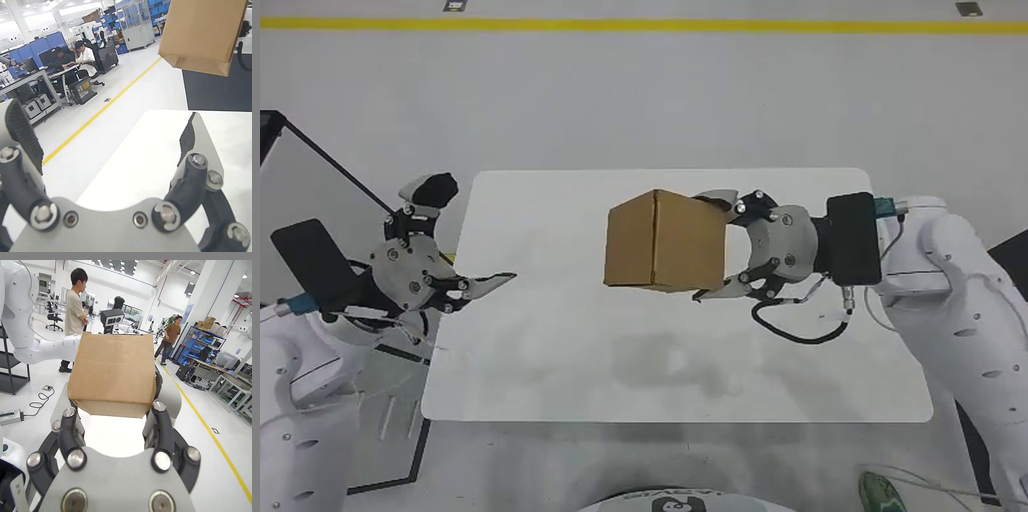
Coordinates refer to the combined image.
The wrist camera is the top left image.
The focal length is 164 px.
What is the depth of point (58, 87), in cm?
347.8
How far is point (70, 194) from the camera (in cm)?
147.7
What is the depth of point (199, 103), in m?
1.32
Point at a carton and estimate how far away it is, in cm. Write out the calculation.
Pixel: (203, 28)
Opposite edges: (167, 16), (239, 35)
Span in the image = sqrt((239 - 167)^2 + (35 - 16)^2) = 74 px
Real span: about 7.7 cm
Distance = focal length * real span / span in the image = 164 * 7.7 / 74 = 17.1 cm
